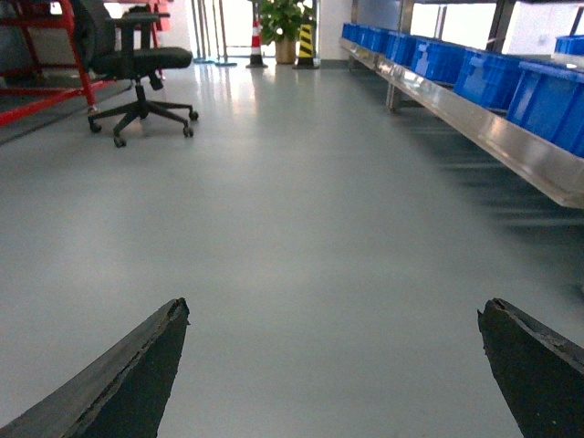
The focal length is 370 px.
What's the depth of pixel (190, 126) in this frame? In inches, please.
Pixel (190, 126) sits about 90.4 in away.
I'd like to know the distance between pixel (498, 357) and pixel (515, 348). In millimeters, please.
Close to 8 mm.
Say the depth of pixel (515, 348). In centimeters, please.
8.4 cm.
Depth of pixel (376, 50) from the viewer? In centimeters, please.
253.9 cm or so.
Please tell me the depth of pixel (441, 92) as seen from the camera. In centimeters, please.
It's 143.0 cm away.
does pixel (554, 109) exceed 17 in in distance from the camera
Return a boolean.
true
